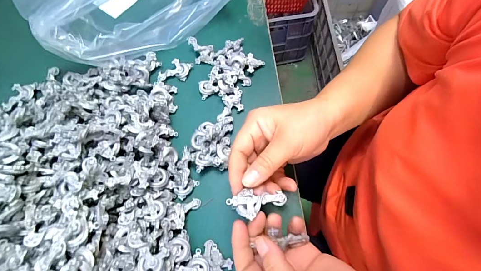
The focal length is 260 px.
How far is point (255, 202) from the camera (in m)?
0.23
